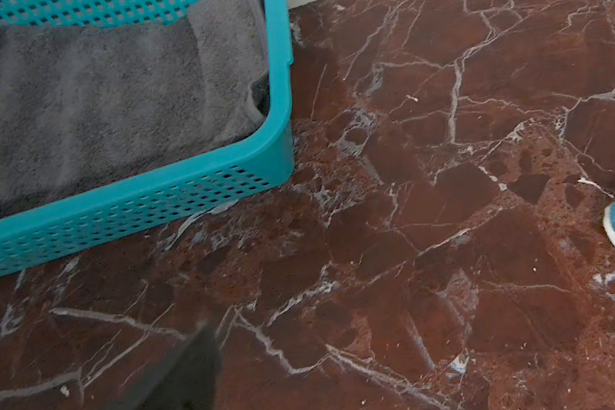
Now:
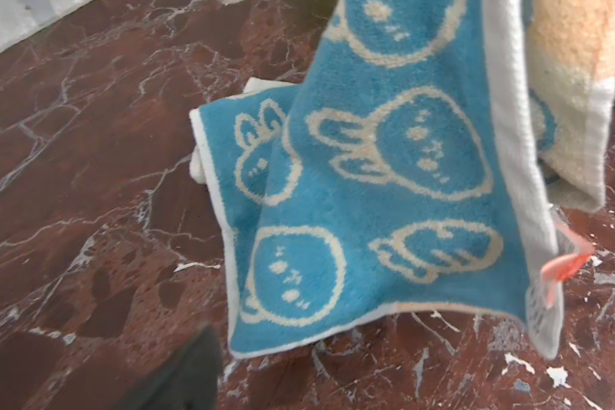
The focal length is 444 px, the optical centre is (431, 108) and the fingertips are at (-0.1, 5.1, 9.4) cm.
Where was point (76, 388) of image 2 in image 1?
[504, 222]
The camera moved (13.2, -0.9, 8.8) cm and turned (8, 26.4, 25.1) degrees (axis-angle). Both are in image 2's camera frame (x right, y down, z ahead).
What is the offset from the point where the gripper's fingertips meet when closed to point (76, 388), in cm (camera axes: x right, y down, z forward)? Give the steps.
Same point in image 1: (504, 222)
Lens distortion: small
Corrected for the turn = (504, 222) rotated by (-8, -26.4, -25.1) degrees = (359, 292)
Parallax in x = 359 - 76 = 283 px
Pixels from centre = 359 - 431 = -72 px
Depth = (focal length · move right - pixels from centre · move ahead) / parallax = (444 · 13.2 - (-72) · 8.8) / 283 = (5860.8 - (-633.6)) / 283 = 6494.4 / 283 = 22.9 cm
Right of the camera ≈ -18.4 cm
Down from the camera ≈ 13.5 cm
Offset = (right, down, depth) - fingertips = (-18.4, 13.5, 22.9) - (-0.1, 5.1, 9.4) = (-18.3, 8.4, 13.5) cm
Would the fingertips close on that exact spot? no
